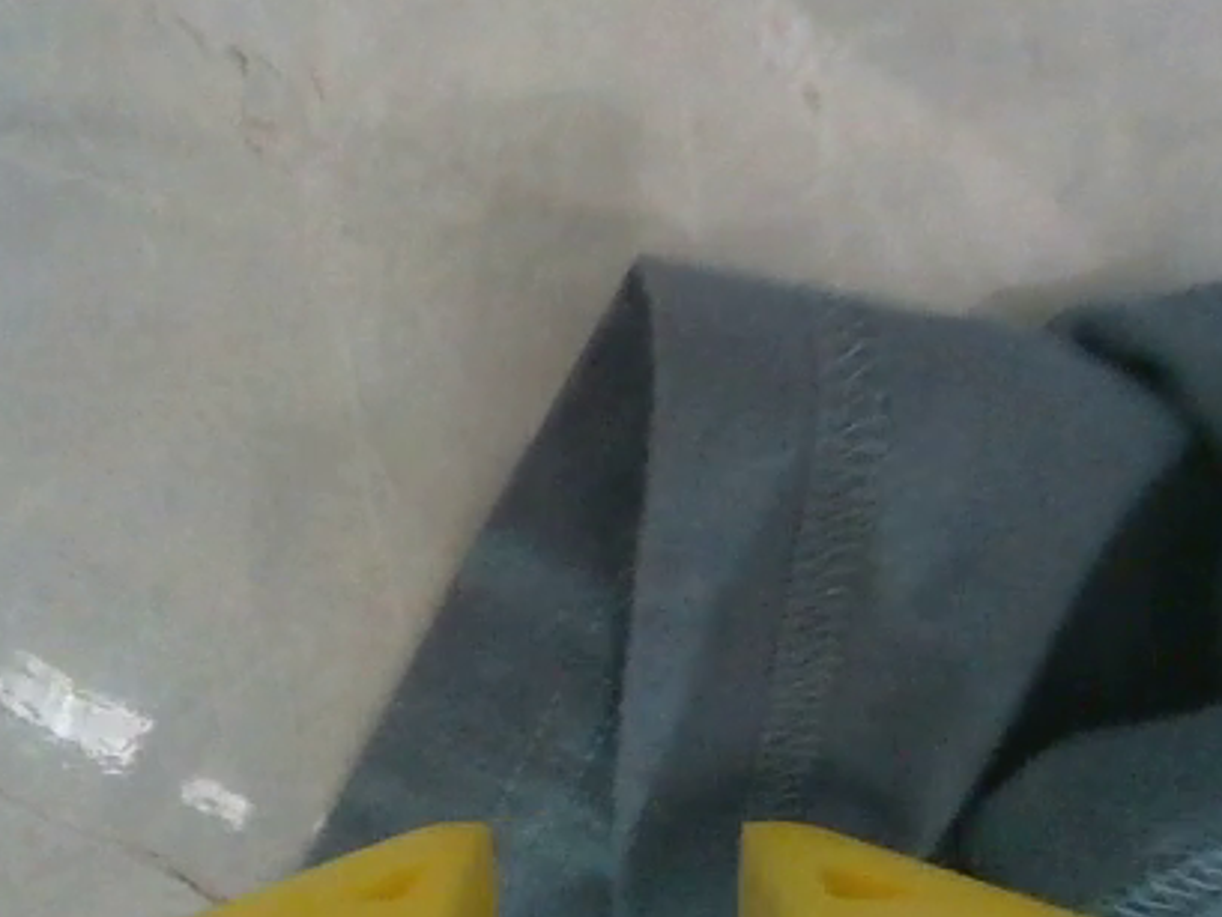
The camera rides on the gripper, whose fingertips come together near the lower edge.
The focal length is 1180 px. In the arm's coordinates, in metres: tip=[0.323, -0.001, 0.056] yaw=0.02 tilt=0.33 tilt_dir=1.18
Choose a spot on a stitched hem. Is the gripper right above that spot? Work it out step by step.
Stitched hem: pixel (820, 533)
Going straight down, the gripper lands at: (574, 732)
Gap right in the picture ≈ 0.021 m
Gap up in the picture ≈ 0.025 m
Picture right, in the arm's axes = (cos(yaw), sin(yaw)) = (cos(0.02), sin(0.02)) = (1.000, 0.020)
Picture up, in the arm's axes = (-sin(yaw), cos(yaw)) = (-0.020, 1.000)
Move = gap right × picture right + gap up × picture up = 0.021 × (1.000, 0.020) + 0.025 × (-0.020, 1.000) = (0.021, 0.025) m
New position = tip + move = (0.323, -0.001) + (0.021, 0.025) = (0.344, 0.024) m
Distance to move = √(0.021² + 0.025²) = 0.033 m
Lined up (within 0.02 m)? 0.033 ≥ 0.02, so no
